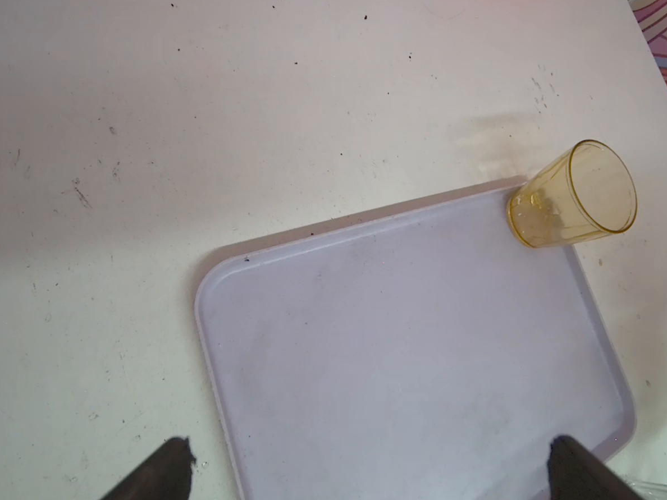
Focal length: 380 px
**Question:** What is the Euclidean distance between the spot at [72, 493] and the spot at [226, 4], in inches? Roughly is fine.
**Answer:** 14 inches

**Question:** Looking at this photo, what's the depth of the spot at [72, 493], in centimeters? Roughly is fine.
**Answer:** 24 centimeters

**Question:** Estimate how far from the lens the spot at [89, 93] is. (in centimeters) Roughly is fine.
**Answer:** 30 centimeters

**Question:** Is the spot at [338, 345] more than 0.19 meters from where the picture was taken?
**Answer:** yes

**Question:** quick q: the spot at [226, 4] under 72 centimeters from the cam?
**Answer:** yes

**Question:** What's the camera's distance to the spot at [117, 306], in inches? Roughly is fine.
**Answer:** 11 inches

